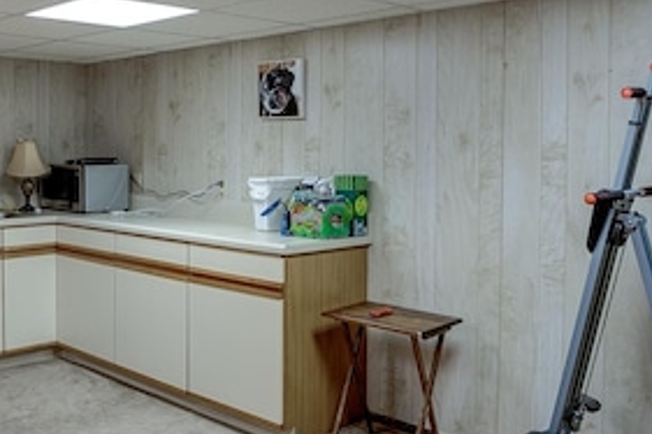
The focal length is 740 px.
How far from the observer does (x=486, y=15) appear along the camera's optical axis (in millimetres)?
3599

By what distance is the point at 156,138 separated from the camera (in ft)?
16.9

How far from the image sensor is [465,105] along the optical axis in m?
3.69

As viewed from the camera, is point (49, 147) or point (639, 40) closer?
point (639, 40)

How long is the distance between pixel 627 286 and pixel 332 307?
1.31 m

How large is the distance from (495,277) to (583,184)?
58cm

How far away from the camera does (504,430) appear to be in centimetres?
369

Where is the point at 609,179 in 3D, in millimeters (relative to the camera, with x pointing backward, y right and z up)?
(-3342, 1134, 164)

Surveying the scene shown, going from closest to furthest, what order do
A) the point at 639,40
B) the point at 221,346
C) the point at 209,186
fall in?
the point at 639,40 < the point at 221,346 < the point at 209,186

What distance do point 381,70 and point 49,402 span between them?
2619 millimetres

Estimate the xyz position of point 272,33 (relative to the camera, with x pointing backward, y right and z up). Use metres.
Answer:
(-4.26, -0.32, 1.07)

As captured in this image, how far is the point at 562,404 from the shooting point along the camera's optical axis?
3.02 m

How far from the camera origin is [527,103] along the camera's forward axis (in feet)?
11.5

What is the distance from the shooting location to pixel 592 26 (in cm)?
332

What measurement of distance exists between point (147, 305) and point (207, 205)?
2.85 feet

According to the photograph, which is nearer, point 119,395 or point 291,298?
point 291,298

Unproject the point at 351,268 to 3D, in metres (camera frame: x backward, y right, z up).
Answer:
(-3.97, 0.11, -0.26)

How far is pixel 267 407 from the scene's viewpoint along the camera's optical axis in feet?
12.1

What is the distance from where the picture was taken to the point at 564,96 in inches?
135

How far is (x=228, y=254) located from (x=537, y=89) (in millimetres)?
1640

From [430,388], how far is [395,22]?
1.81 metres

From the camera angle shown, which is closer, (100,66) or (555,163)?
(555,163)

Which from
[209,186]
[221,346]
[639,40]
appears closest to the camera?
[639,40]
